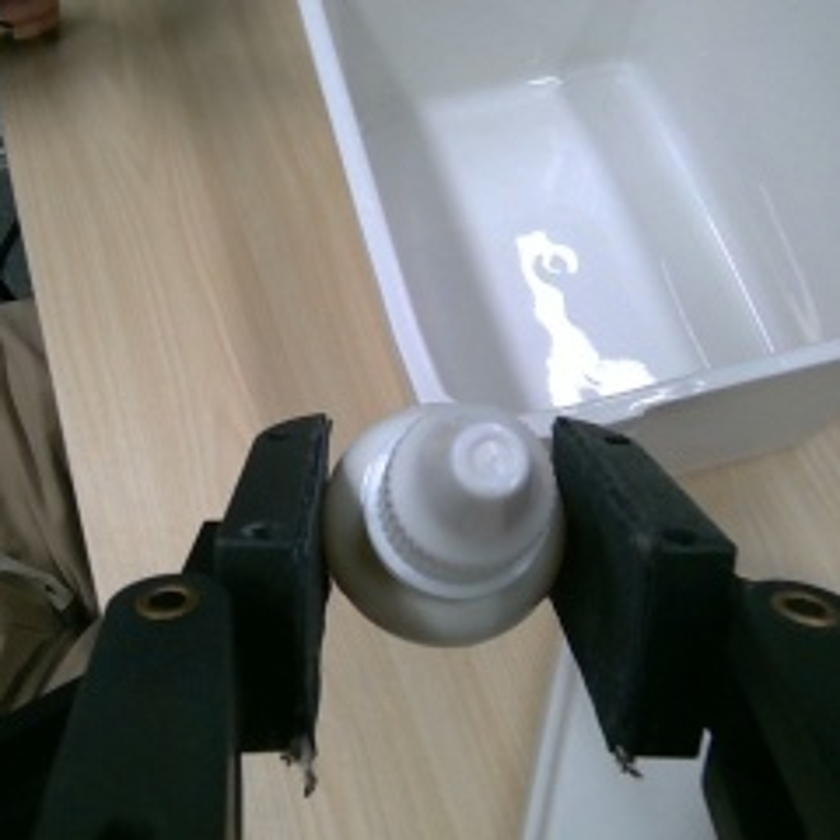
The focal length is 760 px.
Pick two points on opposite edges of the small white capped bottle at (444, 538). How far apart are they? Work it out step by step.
Actual span ≈ 2.9 cm
Edges: (444, 404), (444, 645)
Span in pixels = 645 - 404 = 241 px
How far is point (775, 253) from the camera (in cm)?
32.8
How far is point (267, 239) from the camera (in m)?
0.370
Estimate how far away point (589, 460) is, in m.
0.090
